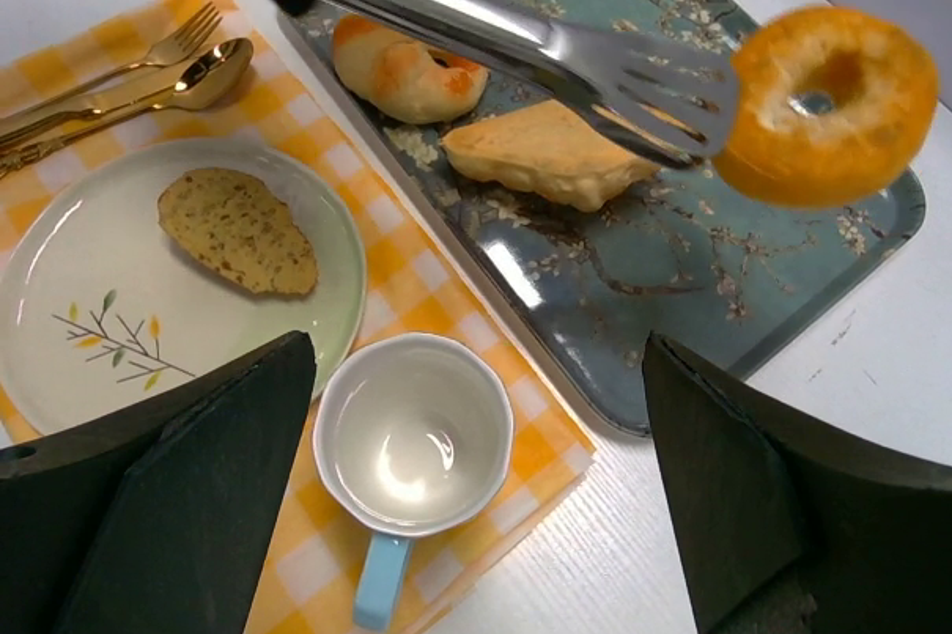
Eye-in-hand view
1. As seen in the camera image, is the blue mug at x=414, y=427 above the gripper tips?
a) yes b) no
b
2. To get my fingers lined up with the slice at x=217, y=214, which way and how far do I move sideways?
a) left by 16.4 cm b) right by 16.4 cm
a
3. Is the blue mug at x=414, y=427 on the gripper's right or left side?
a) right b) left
b
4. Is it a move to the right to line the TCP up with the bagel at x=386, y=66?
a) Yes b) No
b
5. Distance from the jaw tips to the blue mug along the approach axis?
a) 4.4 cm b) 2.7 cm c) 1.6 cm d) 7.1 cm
d
